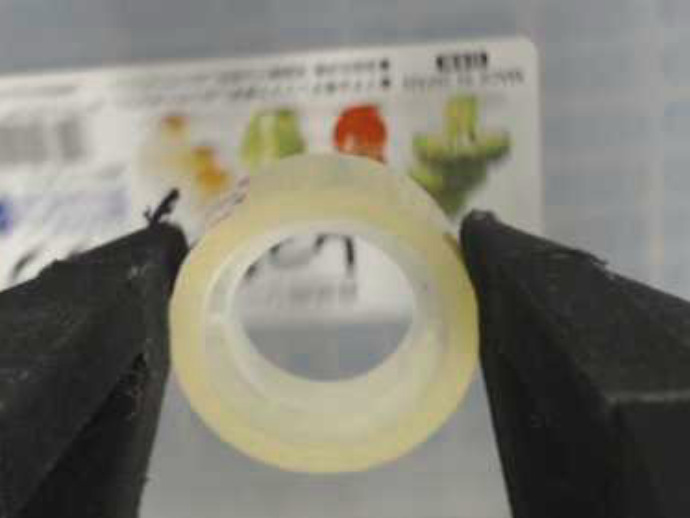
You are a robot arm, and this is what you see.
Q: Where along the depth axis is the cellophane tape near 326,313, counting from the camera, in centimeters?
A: Approximately 22.9 centimeters.
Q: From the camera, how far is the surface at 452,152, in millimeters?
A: The depth is 217 millimeters.
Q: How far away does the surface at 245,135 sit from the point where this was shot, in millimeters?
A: The surface at 245,135 sits about 216 millimeters away.
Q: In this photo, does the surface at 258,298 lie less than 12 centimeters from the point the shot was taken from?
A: no
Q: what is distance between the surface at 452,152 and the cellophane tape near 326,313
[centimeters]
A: Close to 4.0 centimeters.
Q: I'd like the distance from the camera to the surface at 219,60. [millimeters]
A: 211 millimeters, roughly.
